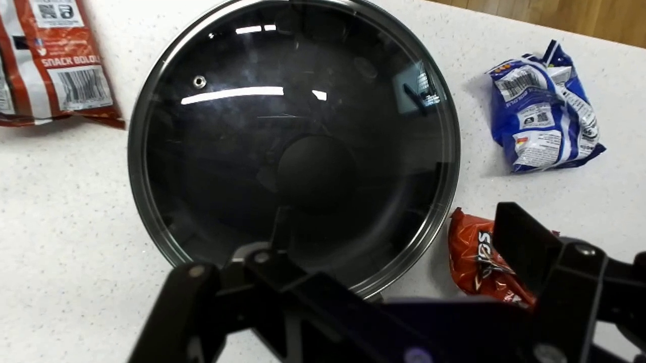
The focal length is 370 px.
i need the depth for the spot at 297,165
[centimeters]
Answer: 25.5
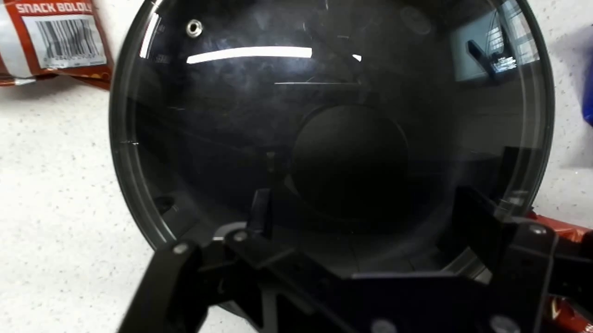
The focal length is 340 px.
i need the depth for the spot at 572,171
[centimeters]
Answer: 29.5
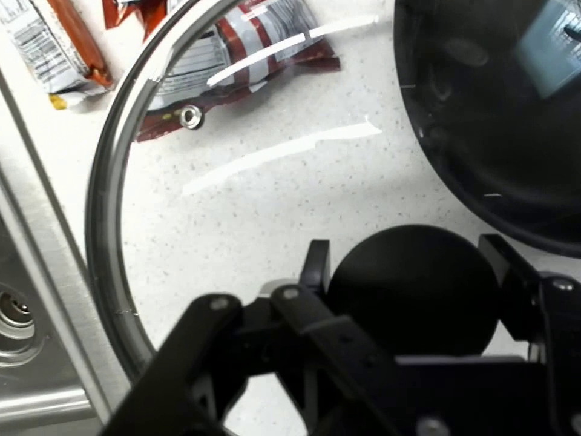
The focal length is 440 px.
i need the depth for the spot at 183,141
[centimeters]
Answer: 31.8
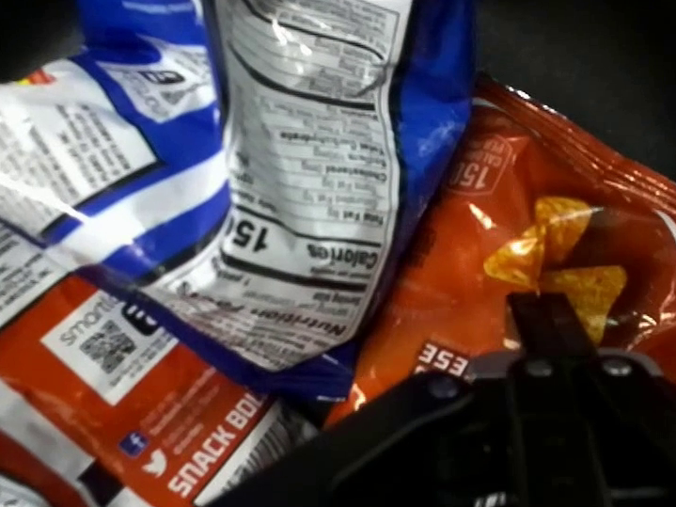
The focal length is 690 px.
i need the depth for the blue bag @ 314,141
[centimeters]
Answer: 16.0
